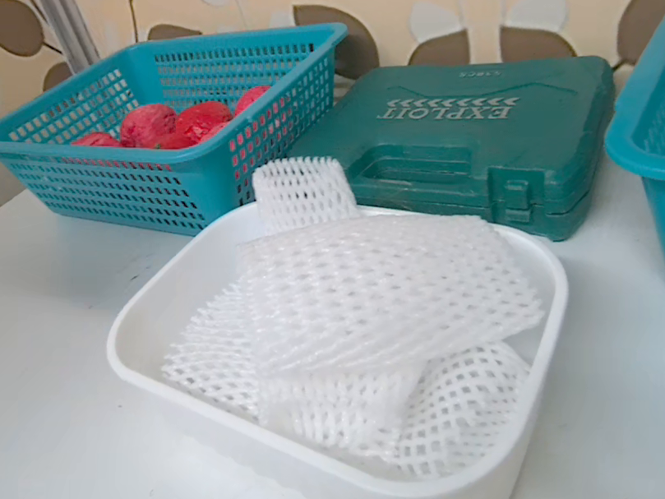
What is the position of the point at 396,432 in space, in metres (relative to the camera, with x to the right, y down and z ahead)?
(0.030, 0.078, 0.258)

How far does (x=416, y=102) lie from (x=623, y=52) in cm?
18.6

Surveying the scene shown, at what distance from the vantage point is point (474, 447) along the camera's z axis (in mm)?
247

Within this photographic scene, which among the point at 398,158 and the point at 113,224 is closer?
the point at 398,158

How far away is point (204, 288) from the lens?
390mm

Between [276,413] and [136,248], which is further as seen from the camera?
[136,248]

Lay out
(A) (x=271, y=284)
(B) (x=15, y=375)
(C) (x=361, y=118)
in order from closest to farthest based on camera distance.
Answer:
1. (A) (x=271, y=284)
2. (B) (x=15, y=375)
3. (C) (x=361, y=118)

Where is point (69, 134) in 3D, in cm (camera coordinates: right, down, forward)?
(-32.4, -13.4, 66.8)

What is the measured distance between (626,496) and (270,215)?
237 millimetres

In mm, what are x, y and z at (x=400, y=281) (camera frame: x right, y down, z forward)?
(34, 14, 279)

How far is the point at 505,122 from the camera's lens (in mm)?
428

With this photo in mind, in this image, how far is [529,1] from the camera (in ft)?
1.640

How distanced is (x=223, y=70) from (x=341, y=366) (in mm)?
493

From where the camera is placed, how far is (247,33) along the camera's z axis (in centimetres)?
62.3

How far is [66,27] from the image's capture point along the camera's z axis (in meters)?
0.790

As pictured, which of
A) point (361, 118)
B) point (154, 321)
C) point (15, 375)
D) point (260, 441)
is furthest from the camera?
point (361, 118)

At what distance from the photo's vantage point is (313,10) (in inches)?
23.91

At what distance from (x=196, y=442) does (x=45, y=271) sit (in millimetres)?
298

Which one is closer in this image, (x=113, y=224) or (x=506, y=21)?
(x=506, y=21)

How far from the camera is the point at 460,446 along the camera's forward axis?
0.247 m

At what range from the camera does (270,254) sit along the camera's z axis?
28.9cm

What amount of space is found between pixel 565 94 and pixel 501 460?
0.320 metres

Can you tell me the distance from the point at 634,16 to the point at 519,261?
11.57 inches
